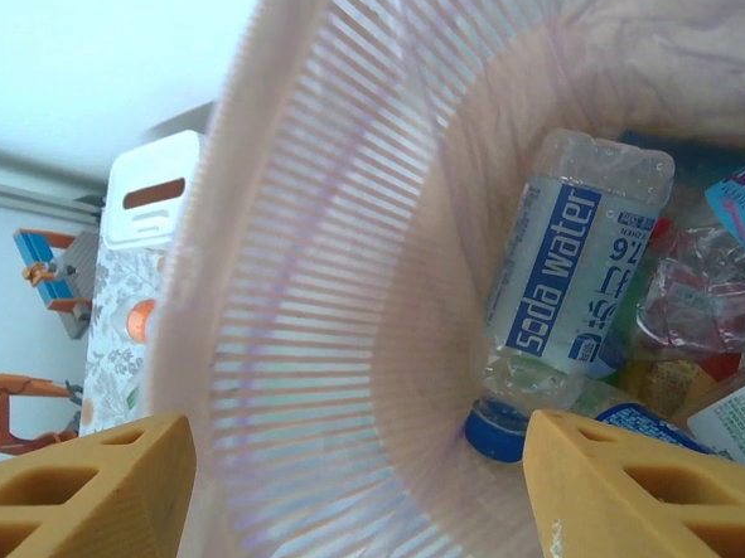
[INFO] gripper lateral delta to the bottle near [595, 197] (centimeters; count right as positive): +9.7
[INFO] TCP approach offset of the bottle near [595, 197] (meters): 0.123
